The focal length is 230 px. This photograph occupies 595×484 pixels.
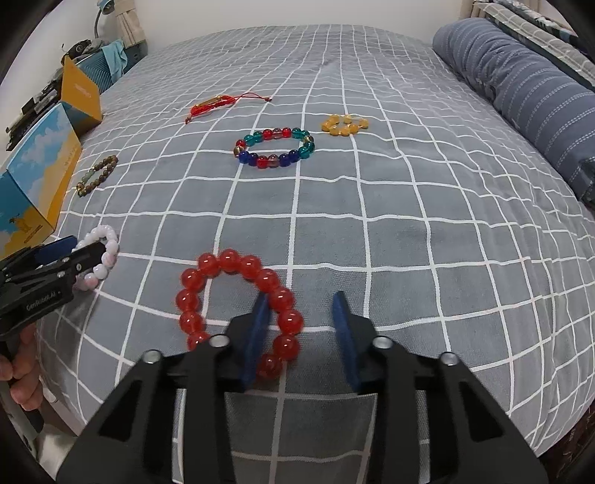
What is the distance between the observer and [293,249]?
0.140 metres

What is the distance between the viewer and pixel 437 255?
0.138m

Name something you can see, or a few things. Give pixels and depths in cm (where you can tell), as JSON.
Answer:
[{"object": "red glass bead bracelet", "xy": [238, 309]}, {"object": "grey white-checked cover", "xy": [409, 230], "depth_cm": 14.8}, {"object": "red cord bracelet", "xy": [219, 104]}, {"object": "multicoloured glass bead bracelet", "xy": [275, 147]}, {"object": "small yellow bead bracelet", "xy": [344, 125]}]

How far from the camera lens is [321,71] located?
37.4 centimetres

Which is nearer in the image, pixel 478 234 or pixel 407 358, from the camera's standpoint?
pixel 407 358

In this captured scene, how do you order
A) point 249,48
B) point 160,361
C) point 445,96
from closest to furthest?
point 160,361 → point 445,96 → point 249,48

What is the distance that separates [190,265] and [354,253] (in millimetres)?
104

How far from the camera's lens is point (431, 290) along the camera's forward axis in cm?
12.6

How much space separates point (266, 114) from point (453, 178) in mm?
210

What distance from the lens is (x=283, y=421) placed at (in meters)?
0.086

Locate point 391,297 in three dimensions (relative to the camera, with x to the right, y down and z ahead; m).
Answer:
(0.052, 0.032, 0.126)

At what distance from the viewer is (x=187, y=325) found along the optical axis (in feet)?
0.347

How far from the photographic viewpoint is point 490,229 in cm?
14.6

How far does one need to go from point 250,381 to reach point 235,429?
1.91 inches

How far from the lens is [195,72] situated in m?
0.457

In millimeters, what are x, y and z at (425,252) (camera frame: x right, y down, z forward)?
(83, 7, 140)

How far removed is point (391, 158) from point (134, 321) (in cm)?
23.9

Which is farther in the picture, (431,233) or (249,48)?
(249,48)
